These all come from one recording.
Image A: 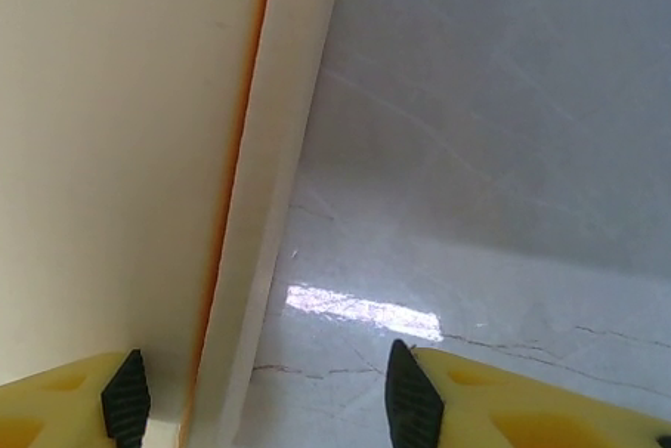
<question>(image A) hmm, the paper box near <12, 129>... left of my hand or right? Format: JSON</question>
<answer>{"estimate": "left"}</answer>
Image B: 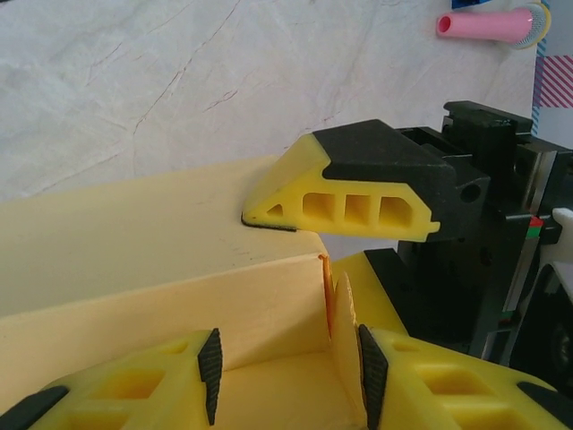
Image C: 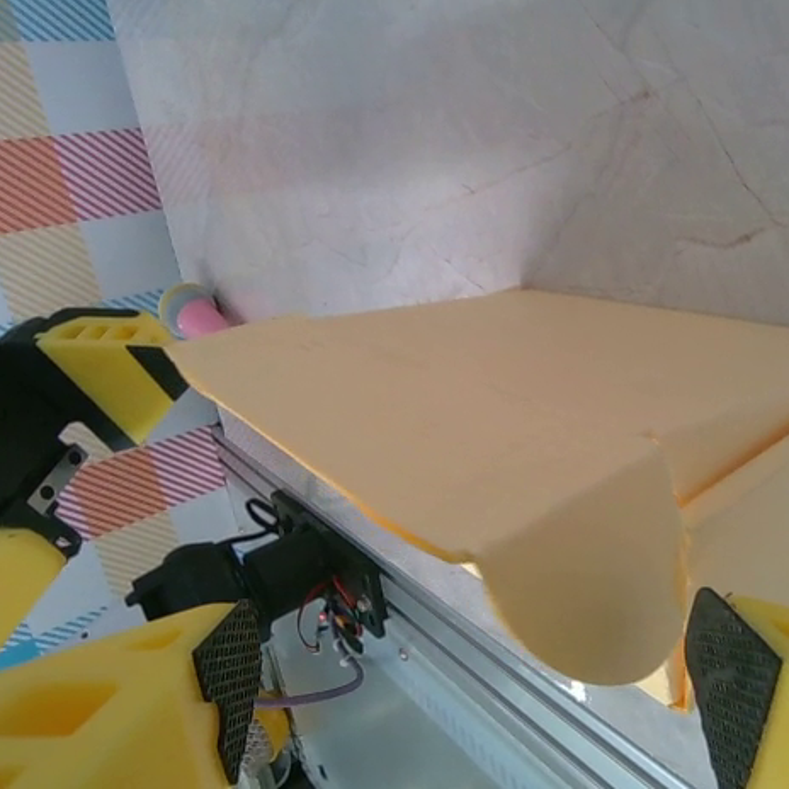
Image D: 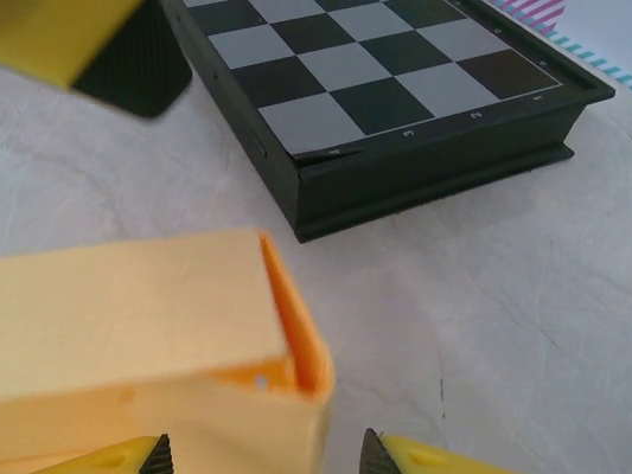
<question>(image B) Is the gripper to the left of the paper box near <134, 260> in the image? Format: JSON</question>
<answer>{"estimate": false}</answer>
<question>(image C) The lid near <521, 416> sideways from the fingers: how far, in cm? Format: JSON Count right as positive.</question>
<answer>{"right_cm": 1.0}</answer>
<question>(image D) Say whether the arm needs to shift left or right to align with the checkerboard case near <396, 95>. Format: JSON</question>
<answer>{"estimate": "right"}</answer>
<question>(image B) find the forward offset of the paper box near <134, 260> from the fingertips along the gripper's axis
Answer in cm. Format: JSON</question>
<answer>{"estimate_cm": 2.6}</answer>
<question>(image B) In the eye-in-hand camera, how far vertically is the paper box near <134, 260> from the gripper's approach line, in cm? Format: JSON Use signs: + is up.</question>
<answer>{"up_cm": 1.1}</answer>
